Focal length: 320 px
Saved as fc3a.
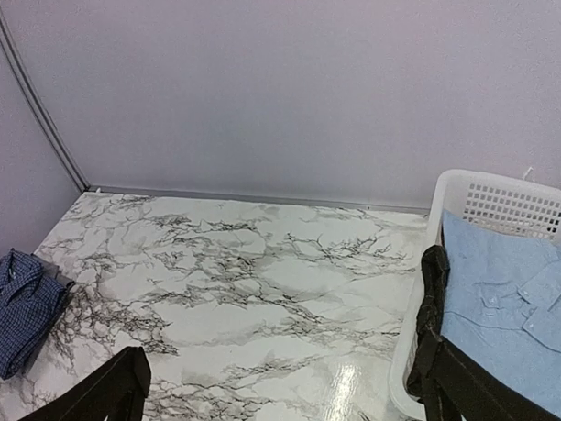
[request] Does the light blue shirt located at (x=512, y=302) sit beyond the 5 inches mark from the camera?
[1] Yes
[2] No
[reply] 1
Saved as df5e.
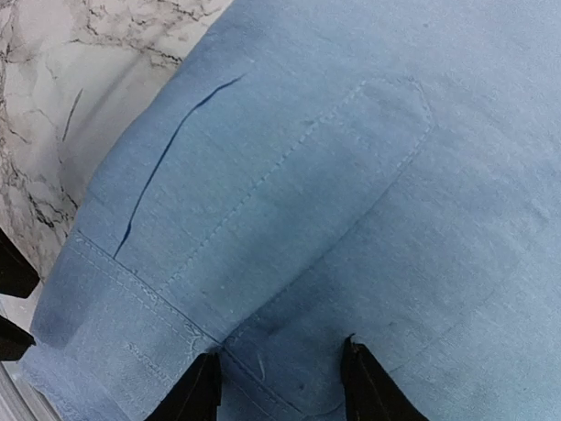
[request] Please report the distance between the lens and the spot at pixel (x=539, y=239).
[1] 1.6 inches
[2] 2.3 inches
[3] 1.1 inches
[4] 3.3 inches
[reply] 4
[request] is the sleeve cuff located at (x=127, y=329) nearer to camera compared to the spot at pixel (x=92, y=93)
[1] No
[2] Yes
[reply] 2
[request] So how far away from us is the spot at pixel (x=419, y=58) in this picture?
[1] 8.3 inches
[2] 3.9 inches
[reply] 2
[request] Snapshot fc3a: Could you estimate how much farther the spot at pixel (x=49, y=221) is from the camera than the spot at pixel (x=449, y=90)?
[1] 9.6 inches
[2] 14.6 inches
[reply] 2
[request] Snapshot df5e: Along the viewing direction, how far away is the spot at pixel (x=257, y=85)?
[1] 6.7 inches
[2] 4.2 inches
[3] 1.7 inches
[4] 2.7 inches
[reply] 2
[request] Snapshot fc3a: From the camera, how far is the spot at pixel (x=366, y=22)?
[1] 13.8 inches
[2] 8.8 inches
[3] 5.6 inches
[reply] 1
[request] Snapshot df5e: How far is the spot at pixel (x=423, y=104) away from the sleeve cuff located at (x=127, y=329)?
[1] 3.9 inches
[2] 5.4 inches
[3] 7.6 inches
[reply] 2
